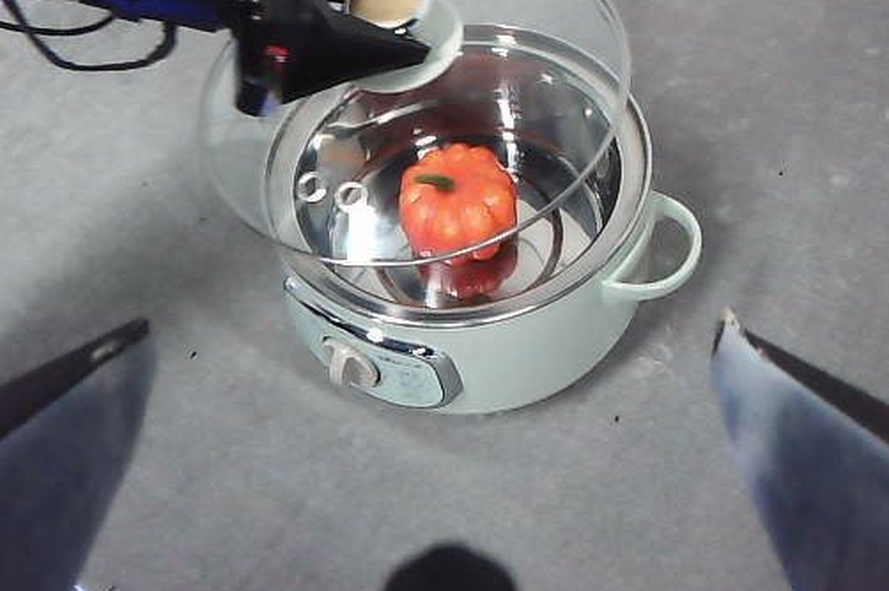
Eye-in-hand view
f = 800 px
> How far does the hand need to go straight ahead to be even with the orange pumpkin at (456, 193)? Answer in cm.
35.5 cm
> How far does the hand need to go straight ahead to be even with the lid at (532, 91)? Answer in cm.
41.2 cm
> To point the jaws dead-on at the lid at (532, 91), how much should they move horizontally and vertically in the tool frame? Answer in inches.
2.6 in right, then 2.5 in down
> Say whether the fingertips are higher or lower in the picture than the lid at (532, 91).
Lower
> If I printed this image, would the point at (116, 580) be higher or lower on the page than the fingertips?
Lower
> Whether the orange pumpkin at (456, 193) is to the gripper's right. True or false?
True
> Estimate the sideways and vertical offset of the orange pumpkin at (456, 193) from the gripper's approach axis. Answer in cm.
1.3 cm right, then 11.5 cm down
